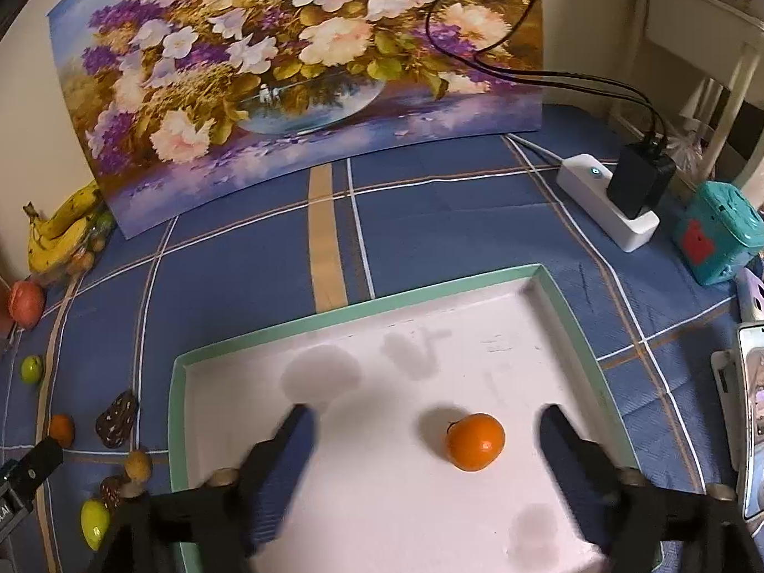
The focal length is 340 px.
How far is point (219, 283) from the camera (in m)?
0.27
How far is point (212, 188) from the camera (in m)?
0.33
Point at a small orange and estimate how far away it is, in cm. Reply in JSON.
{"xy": [476, 439], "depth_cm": 17.4}
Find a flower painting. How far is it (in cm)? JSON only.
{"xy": [218, 66], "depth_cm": 23.2}
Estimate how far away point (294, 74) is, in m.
0.27
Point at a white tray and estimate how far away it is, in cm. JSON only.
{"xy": [396, 552], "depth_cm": 17.0}
